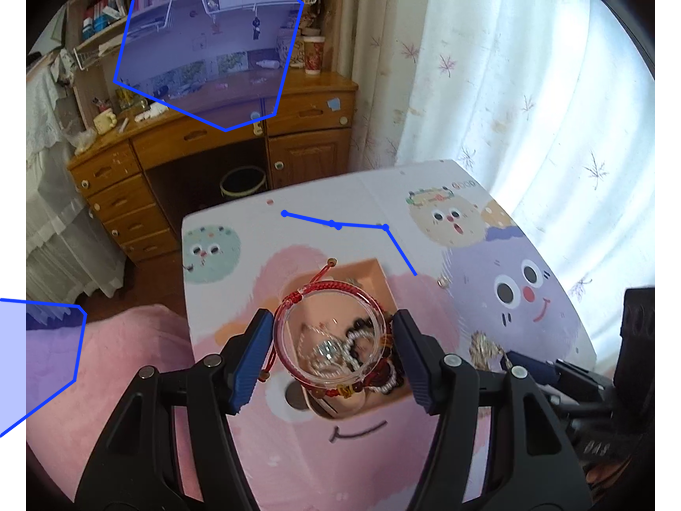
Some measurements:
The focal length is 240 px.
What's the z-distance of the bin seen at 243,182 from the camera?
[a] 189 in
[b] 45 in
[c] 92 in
b
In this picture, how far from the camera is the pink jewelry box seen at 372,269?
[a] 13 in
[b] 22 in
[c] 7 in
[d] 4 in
a
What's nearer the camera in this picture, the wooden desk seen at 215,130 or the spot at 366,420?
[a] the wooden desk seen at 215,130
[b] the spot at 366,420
b
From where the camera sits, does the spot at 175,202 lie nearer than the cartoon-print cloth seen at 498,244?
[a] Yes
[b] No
b
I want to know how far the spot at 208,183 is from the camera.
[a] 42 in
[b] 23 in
a
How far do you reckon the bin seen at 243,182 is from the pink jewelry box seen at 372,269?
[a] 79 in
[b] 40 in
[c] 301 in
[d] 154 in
b
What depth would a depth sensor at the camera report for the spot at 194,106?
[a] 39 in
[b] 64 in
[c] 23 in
c
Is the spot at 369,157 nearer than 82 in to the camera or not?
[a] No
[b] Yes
b
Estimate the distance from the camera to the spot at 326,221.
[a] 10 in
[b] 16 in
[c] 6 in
b
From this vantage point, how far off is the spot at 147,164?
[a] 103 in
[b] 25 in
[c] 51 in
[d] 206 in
b
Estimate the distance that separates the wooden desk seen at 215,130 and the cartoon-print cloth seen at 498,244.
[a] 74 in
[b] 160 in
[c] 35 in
c
